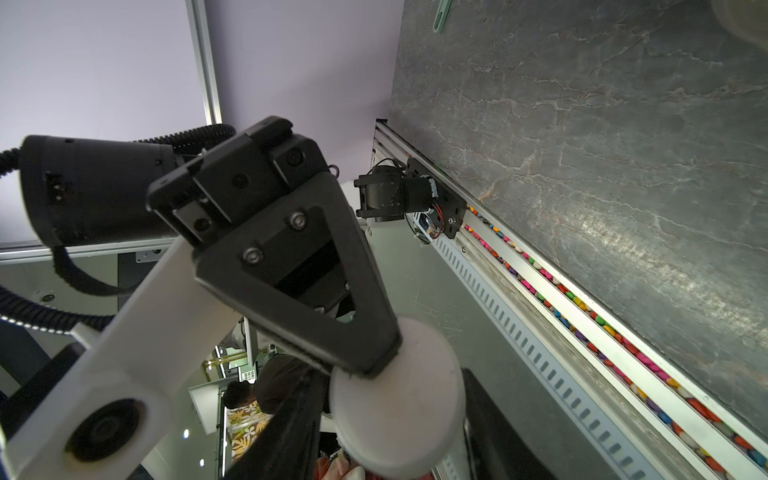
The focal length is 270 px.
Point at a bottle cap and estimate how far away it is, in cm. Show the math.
Position in the image: (399, 399)
Endpoints: (344, 448), (458, 361)
Span in pixels = sqrt((458 - 344)^2 + (448 - 361)^2) = 143 px
Real span: about 4.0 cm
Depth = focal length * real span / span in pixels = 270 * 4.0 / 143 = 7.6 cm
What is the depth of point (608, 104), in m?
0.248
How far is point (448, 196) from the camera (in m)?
0.459
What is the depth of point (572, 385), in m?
0.306
